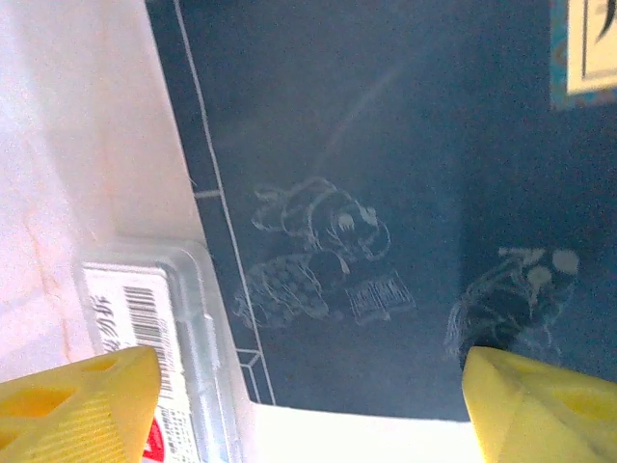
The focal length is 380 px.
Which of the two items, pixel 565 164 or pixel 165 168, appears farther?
pixel 165 168

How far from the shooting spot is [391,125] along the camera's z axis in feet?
0.269

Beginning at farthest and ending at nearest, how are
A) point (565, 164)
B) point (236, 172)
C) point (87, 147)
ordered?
point (87, 147), point (236, 172), point (565, 164)

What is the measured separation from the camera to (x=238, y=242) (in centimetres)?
10.2

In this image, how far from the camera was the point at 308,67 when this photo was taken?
83 mm

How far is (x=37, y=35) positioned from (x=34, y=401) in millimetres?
103

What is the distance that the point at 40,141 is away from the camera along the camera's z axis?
0.124 metres

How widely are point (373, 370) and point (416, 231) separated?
4.2 centimetres

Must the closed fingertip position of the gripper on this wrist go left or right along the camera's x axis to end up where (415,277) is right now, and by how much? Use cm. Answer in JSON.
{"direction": "right", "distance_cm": 2.5}

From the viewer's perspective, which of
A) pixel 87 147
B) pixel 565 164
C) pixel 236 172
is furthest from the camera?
pixel 87 147

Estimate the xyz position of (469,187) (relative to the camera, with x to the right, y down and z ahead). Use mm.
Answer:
(35, -9, 81)

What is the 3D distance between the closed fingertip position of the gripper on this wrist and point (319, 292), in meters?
0.019

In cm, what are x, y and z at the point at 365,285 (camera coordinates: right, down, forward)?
(1.5, 1.3, 9.6)

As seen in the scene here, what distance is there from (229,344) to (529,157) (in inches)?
3.94

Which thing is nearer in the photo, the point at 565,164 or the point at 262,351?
the point at 565,164

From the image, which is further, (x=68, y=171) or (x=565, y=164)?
(x=68, y=171)

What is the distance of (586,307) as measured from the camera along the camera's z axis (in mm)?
81

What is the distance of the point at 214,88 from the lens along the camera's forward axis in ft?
0.298

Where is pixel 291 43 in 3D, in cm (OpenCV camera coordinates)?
(-0.3, -4.1, 8.2)

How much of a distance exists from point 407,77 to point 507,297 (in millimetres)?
54

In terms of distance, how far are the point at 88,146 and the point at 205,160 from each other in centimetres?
4.9

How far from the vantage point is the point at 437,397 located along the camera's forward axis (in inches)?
3.95

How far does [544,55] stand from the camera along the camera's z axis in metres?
0.070

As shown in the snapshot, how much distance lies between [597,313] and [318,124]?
0.241 ft

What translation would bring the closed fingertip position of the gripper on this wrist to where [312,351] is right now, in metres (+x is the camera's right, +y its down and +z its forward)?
(0.000, 0.000, 0.013)

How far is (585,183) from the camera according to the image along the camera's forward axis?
0.074 m

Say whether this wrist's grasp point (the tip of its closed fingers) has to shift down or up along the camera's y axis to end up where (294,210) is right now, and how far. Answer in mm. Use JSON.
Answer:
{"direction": "up", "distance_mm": 39}
